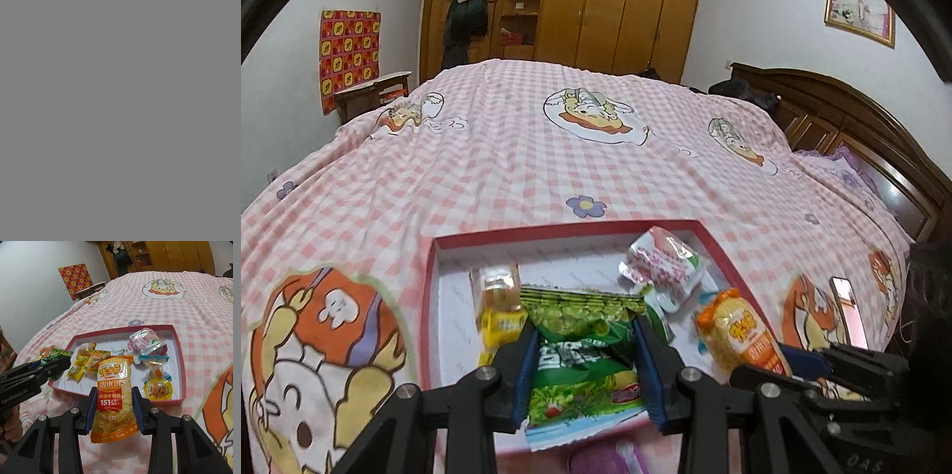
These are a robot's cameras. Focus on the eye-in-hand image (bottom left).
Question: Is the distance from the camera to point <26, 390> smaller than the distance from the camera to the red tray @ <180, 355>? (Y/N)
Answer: Y

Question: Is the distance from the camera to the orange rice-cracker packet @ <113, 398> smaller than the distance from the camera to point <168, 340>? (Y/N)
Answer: Y

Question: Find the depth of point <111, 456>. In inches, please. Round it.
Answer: roughly 5 inches

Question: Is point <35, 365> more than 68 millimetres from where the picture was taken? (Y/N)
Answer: Y

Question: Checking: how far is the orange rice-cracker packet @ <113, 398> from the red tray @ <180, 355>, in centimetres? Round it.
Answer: roughly 15 centimetres

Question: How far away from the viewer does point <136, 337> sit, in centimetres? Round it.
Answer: roughly 23 centimetres

